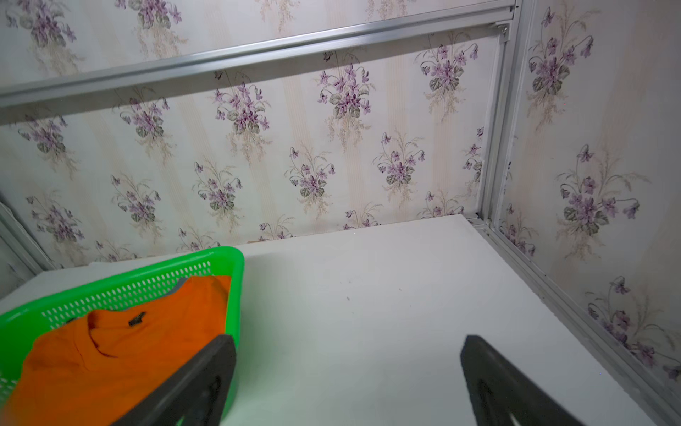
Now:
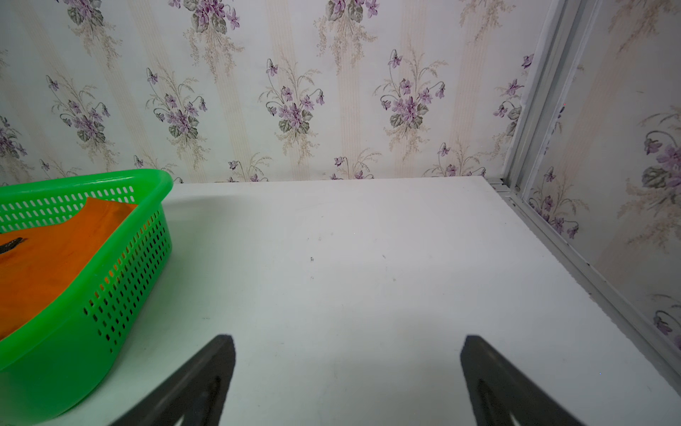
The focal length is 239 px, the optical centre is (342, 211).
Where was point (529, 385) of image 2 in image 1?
on the gripper
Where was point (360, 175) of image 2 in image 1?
[367, 222]
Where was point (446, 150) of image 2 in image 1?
[431, 196]
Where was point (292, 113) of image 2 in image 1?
[310, 182]
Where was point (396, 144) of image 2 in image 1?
[393, 196]
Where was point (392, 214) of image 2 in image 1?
[399, 255]
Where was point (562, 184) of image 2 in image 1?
[519, 216]
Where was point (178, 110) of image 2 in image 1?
[218, 189]
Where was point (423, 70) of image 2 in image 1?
[407, 144]
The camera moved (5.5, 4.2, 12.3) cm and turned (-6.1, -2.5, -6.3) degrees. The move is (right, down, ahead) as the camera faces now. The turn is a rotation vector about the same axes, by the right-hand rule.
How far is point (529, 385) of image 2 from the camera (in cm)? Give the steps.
In image 1: it moves with the camera, so can't triangulate
Depth ≈ 6.7 cm
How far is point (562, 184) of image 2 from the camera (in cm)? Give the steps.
In image 1: (519, 216)
Lens distortion: small
Corrected for the turn = (519, 216) rotated by (6.1, 2.5, 6.3) degrees = (535, 211)
Shift in x = 535 − 562 = -27 px
Pixels from centre = 535 − 342 = 193 px
Depth = (focal length × move right − pixels from centre × move ahead) / shift = (239 × 5.5 − 193 × 12.3) / (-27) = (1314.5 − 2373.9) / (-27) = -1059.4 / (-27) = 39.2 cm
